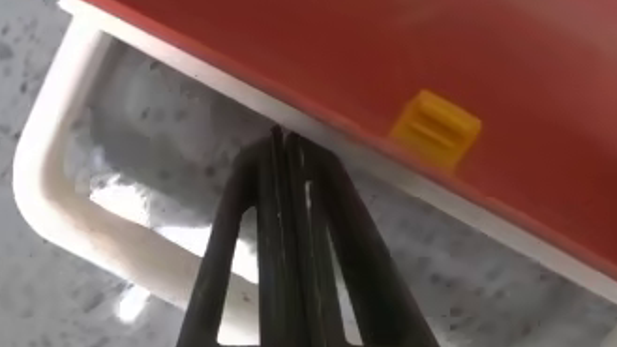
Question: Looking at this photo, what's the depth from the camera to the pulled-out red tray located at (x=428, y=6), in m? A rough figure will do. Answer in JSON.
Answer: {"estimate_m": 0.16}

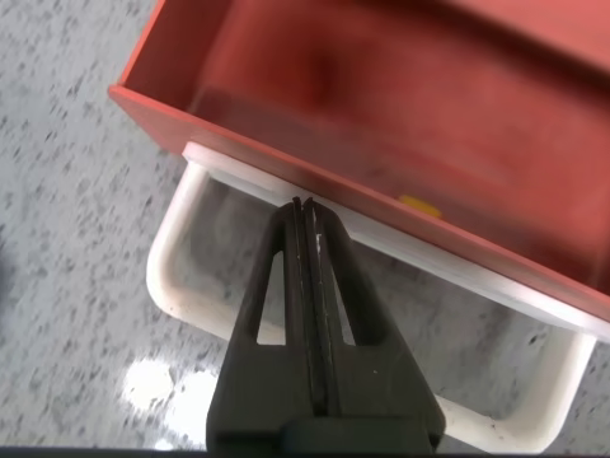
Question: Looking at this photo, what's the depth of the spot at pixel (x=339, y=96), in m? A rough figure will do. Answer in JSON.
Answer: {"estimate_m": 0.17}

